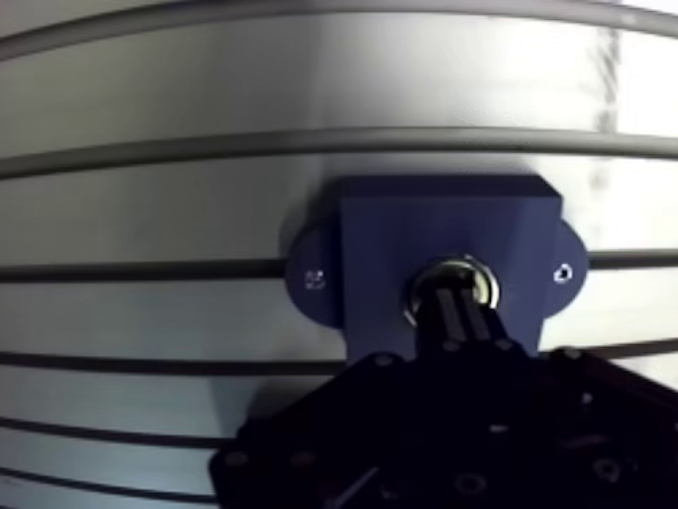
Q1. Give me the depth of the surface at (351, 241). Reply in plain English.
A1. Along the camera's viewing axis, the surface at (351, 241) is 172 mm out.

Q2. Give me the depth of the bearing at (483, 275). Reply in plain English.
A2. Along the camera's viewing axis, the bearing at (483, 275) is 174 mm out.

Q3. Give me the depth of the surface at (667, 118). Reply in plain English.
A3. Along the camera's viewing axis, the surface at (667, 118) is 169 mm out.

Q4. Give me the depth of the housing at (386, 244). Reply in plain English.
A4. Along the camera's viewing axis, the housing at (386, 244) is 172 mm out.

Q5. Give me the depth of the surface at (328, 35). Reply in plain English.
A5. Along the camera's viewing axis, the surface at (328, 35) is 163 mm out.

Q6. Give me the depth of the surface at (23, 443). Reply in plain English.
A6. Along the camera's viewing axis, the surface at (23, 443) is 260 mm out.

